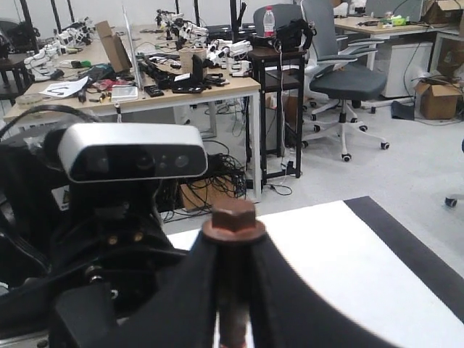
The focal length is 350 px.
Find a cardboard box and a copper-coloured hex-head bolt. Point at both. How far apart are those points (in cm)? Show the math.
Cardboard box: pixel (112, 43), depth ≈ 199.9 cm
Copper-coloured hex-head bolt: pixel (233, 222), depth ≈ 10.5 cm
Offset in the image plane ≈ 94.5 cm
Depth offset = 199.9 - 10.5 = 189.4 cm
Total distance = sqrt(offset in the image plane^2 + depth offset^2) = sqrt(94.5^2 + 189.4^2) = 211.7 cm
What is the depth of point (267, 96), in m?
2.477
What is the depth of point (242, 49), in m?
1.925
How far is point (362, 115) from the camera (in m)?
3.186
